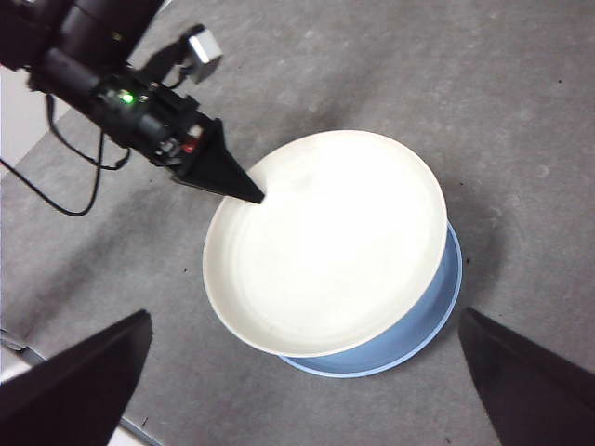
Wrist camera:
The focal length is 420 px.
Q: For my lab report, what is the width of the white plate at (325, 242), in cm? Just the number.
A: 20
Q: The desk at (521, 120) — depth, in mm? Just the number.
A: 437
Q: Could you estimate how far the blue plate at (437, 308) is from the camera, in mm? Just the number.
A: 341
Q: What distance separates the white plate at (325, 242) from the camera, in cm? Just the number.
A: 36
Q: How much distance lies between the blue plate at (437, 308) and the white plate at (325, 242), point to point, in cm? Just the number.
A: 11
